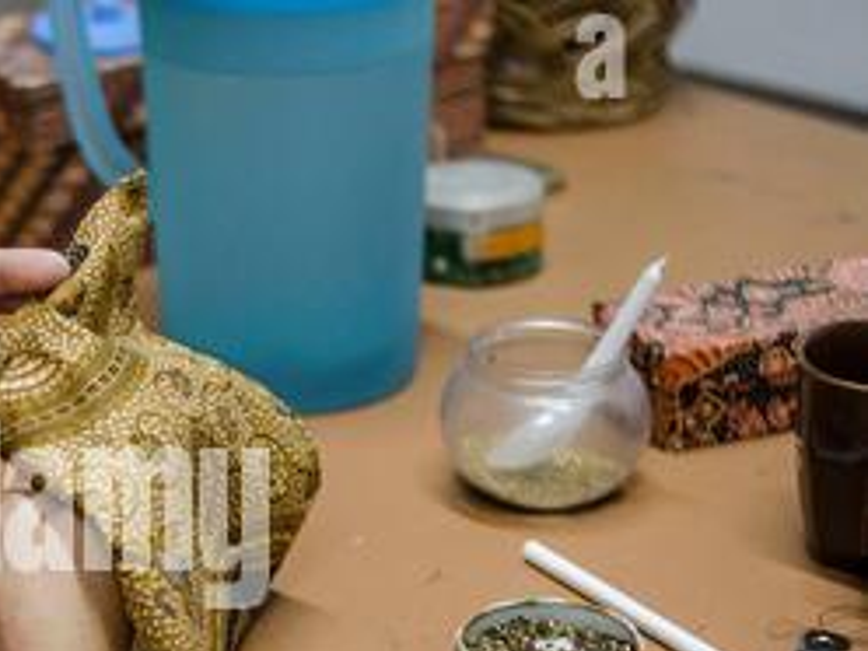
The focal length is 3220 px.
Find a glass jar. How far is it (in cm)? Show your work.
Position in the image: (544, 418)
Opposite edges: (446, 386), (642, 449)
Size in pixels = √((642 - 446)² + (449 - 386)²) = 206 px
Physical size ≈ 9.5 cm
Distance = focal length · physical size / size in pixels = 3220 · 9.5 / 206 = 148.5 cm
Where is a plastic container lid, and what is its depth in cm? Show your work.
Position in the image: (481, 194)
Opposite edges: (425, 194), (544, 194)
Size in pixels = 544 - 425 = 119 px
Physical size ≈ 6.5 cm
Distance = focal length · physical size / size in pixels = 3220 · 6.5 / 119 = 175.9 cm
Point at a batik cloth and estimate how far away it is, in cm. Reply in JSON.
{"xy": [145, 481], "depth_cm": 133.1}
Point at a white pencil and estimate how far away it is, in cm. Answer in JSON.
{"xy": [673, 638], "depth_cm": 136.2}
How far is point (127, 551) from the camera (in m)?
1.309
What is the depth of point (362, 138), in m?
1.575
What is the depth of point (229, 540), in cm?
138.5
